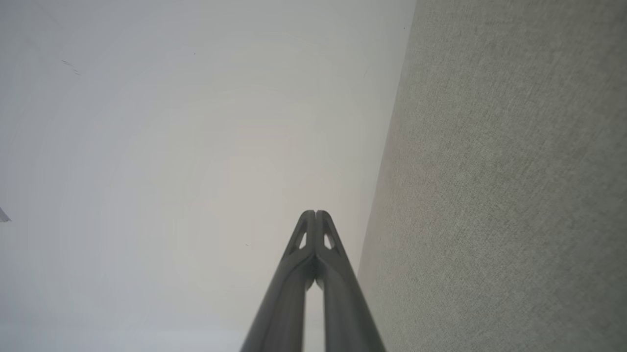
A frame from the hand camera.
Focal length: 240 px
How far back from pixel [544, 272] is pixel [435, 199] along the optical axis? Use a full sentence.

The camera's distance to pixel [435, 199] is greater than its distance to pixel [544, 272] by 99 millimeters.

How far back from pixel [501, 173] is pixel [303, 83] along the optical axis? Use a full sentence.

The camera's distance to pixel [303, 83] is greater than its distance to pixel [501, 173] by 331 millimeters.

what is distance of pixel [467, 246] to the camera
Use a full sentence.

Pixel [467, 246] sits 179 millimeters from the camera.

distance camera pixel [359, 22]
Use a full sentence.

The depth of pixel [359, 22] is 445 millimeters.

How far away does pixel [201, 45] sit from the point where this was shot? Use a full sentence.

The camera sees pixel [201, 45] at a depth of 437 millimeters.

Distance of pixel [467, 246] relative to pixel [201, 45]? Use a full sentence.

The distance of pixel [201, 45] from pixel [467, 246] is about 505 millimeters.

